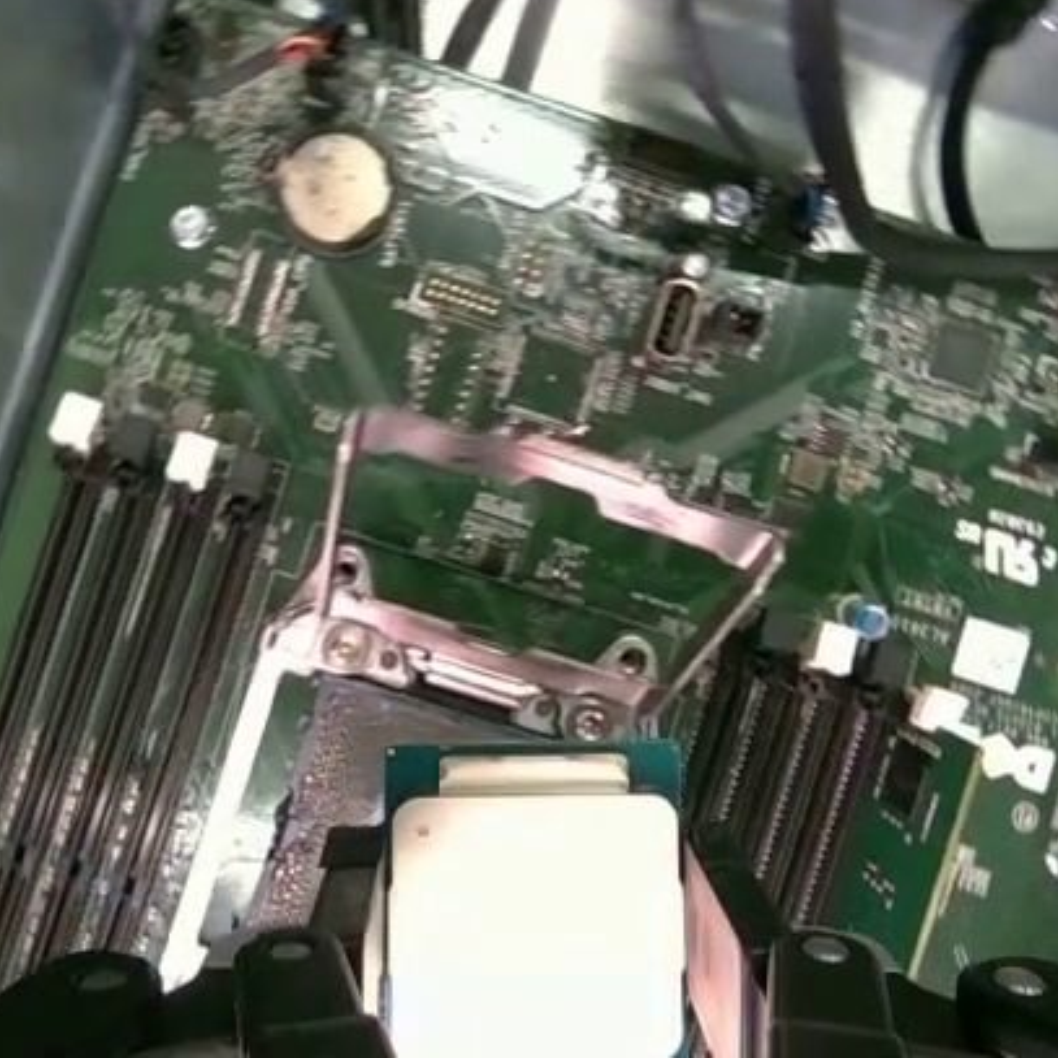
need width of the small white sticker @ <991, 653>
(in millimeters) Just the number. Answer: 14
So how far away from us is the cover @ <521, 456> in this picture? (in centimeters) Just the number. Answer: 19
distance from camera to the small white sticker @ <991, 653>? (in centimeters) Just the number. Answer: 20
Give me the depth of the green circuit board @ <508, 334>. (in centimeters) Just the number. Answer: 19
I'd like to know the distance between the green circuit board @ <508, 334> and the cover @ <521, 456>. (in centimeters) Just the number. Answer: 2
